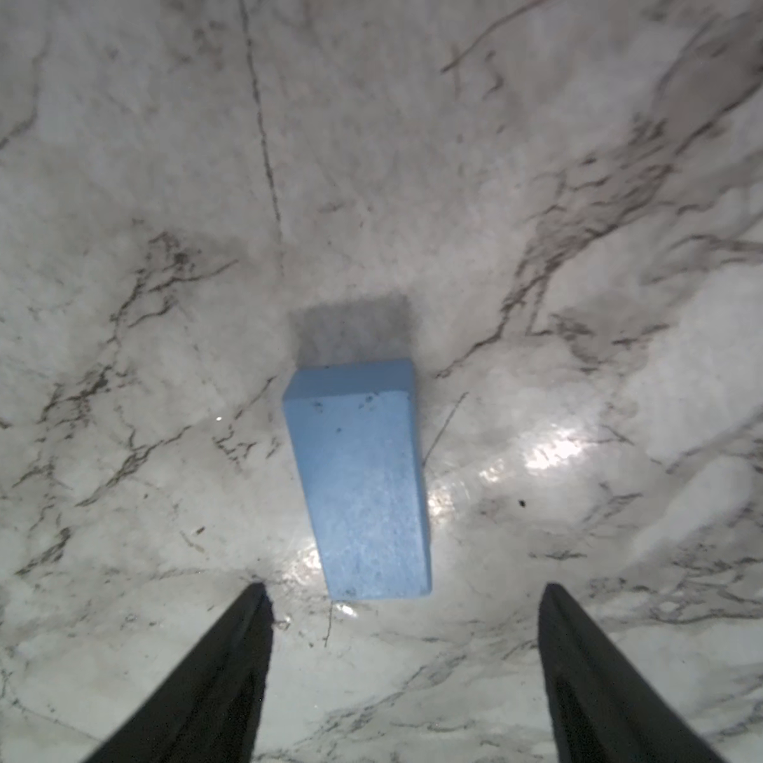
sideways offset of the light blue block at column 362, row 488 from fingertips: Left 10 millimetres
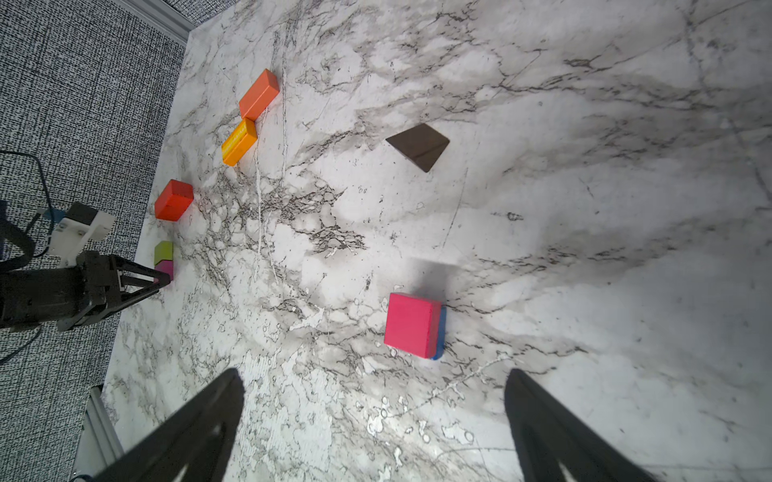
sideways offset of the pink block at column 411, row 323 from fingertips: Right 23 millimetres
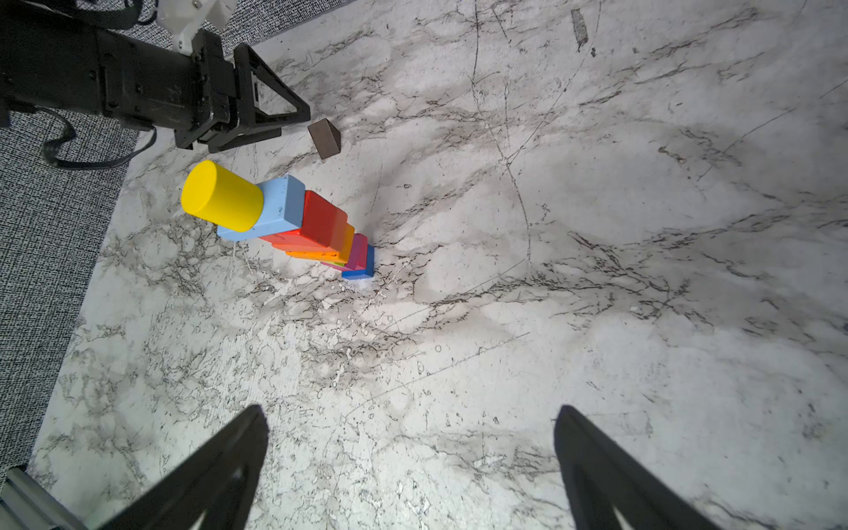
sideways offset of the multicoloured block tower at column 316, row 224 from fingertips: Left 62 millimetres
